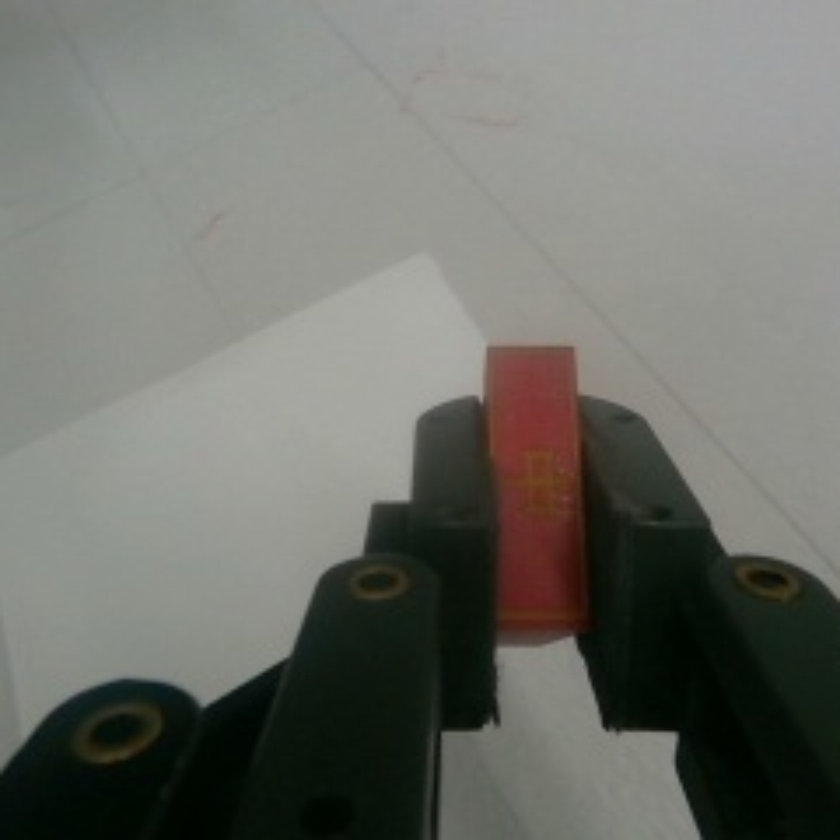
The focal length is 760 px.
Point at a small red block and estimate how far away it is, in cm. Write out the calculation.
Position in the image: (537, 498)
Endpoints: (528, 349), (546, 639)
Apparent size = sqrt((546 - 528)^2 + (639 - 349)^2) = 291 px
Physical size: about 3.6 cm
Distance = focal length * physical size / apparent size = 760 * 3.6 / 291 = 9.4 cm
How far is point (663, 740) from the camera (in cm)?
16.2
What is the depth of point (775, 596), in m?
0.069
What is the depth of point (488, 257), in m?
0.232
